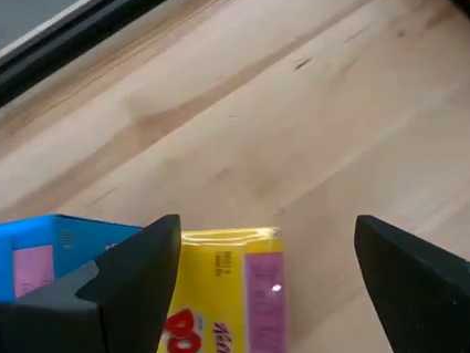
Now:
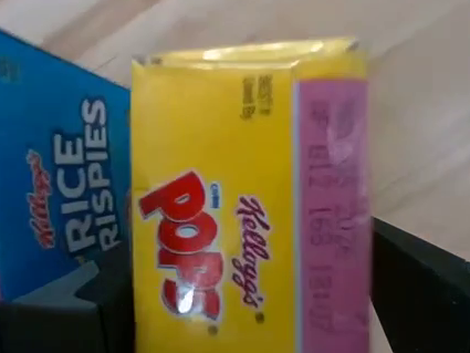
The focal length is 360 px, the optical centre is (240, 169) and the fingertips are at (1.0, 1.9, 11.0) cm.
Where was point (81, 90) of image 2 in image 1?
[105, 238]
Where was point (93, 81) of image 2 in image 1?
[112, 229]
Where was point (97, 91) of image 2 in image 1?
[113, 235]
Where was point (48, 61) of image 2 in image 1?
[92, 225]
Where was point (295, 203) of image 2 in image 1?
[246, 325]
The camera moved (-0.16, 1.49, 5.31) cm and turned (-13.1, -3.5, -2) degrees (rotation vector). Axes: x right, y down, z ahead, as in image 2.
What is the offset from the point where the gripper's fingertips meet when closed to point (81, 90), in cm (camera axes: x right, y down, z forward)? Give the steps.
Same point in image 1: (105, 238)
Lens distortion: small
Without the rotation = (105, 238) rotated by (13.1, 3.5, 2) degrees = (131, 150)
Shift in y = 150 − 90 = 60 px
Pixels from centre = 150 − 169 = -19 px
Depth = (focal length × move down − pixels from centre × move ahead) / shift = (360 × 1.49 − (-19) × 5.31) / 60 = (536.4 − (-100.89)) / 60 = 637.29 / 60 = 10.6 cm
Right of the camera = (x − centre x) × depth / focal length = (81 − 240) × 10.6 / 360 = -4.7 cm
Down from the camera = (y − centre y) × depth / focal length = (90 − 169) × 10.6 / 360 = -2.3 cm
Offset = (right, down, depth) − fingertips = (-4.7, -2.3, 10.6) − (1.0, 1.9, 11.0) = (-5.7, -4.2, -0.4) cm
Would the fingertips close on that exact spot? no
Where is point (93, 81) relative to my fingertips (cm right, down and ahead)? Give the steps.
Same point in image 1: (112, 229)
Lens distortion: small
Without the rotation = (112, 229) rotated by (13.1, 3.5, 2) degrees = (137, 142)
Shift in y = 142 − 81 = 61 px
Pixels from centre = 142 − 169 = -27 px
Depth = (focal length × move down − pixels from centre × move ahead) / shift = (360 × 1.49 − (-27) × 5.31) / 61 = (536.4 − (-143.37)) / 61 = 679.77 / 61 = 11.1 cm
Right of the camera = (x − centre x) × depth / focal length = (93 − 240) × 11.1 / 360 = -4.5 cm
Down from the camera = (y − centre y) × depth / focal length = (81 − 169) × 11.1 / 360 = -2.7 cm
Offset = (right, down, depth) − fingertips = (-4.5, -2.7, 11.1) − (1.0, 1.9, 11.0) = (-5.5, -4.6, 0.1) cm
Would the fingertips close on that exact spot? no
